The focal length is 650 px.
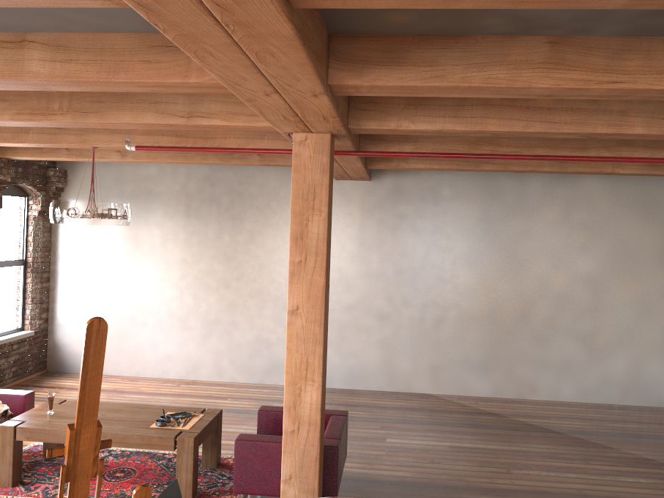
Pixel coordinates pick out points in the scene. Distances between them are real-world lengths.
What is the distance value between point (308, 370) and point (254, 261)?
4.94m

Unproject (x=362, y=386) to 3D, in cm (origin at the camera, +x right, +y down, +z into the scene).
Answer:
(45, 202, 964)

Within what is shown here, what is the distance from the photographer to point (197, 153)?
8.01 meters

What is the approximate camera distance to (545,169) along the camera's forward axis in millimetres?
7597

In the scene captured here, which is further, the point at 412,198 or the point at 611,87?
the point at 412,198

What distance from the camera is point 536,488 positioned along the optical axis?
611 cm

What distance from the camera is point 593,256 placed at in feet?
30.4

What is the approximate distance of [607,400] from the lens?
30.5ft

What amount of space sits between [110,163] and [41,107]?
4933 mm

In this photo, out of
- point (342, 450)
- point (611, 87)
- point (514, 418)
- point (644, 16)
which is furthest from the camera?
point (514, 418)

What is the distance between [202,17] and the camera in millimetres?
2266

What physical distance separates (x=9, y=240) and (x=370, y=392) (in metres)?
5.62

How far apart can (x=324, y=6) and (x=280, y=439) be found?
4028 mm

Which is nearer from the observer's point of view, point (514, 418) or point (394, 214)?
point (514, 418)

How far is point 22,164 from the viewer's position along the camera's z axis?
911cm

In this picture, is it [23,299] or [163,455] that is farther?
[23,299]

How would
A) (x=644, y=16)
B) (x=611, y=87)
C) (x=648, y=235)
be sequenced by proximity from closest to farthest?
(x=644, y=16) → (x=611, y=87) → (x=648, y=235)

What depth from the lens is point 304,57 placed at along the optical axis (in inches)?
108

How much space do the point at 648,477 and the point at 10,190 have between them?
8725 mm

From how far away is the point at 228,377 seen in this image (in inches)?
387

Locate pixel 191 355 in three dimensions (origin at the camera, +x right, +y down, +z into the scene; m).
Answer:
(-2.13, 1.61, 9.88)

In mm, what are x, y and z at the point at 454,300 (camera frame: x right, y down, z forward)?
(1782, 751, 9469)

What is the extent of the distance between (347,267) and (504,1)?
24.9ft
